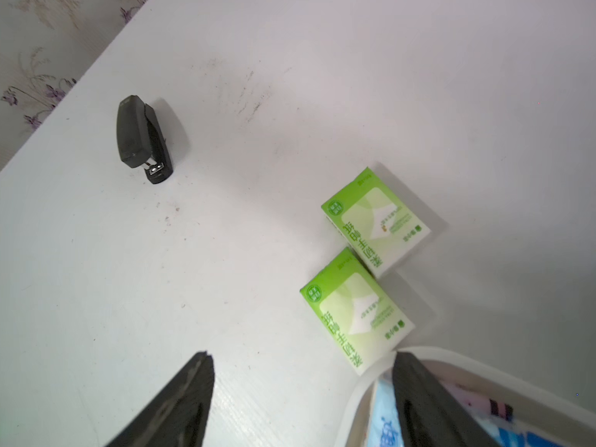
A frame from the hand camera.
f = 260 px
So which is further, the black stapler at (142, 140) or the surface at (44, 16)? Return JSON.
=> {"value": "surface at (44, 16)"}
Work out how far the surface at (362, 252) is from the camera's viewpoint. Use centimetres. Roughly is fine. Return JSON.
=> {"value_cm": 20}
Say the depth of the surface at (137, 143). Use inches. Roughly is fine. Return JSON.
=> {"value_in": 11}
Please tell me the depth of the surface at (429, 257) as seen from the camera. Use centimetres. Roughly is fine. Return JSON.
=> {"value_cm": 22}
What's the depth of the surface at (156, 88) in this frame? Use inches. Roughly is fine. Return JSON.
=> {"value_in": 14}
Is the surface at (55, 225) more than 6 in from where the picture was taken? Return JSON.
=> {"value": true}
